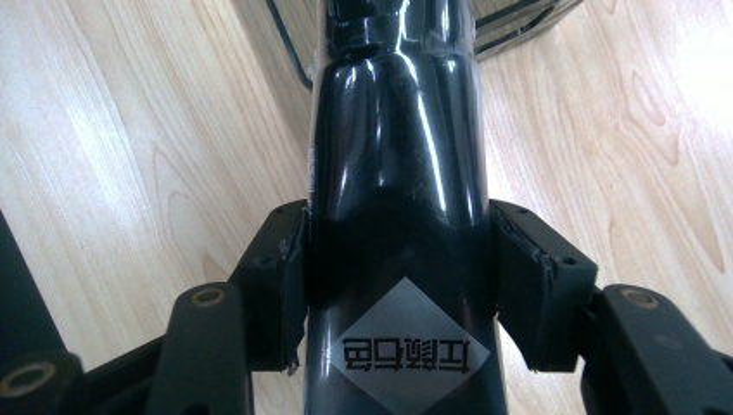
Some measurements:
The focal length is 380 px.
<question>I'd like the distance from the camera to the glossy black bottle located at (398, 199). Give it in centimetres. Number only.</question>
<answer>8.1</answer>
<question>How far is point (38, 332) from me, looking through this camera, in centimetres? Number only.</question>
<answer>22.4</answer>
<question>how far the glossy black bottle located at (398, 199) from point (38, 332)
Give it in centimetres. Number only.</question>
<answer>26.1</answer>
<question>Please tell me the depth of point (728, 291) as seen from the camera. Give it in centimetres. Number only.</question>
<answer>22.7</answer>
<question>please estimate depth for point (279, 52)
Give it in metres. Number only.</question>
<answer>0.222</answer>
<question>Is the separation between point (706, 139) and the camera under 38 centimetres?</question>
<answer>Yes.</answer>
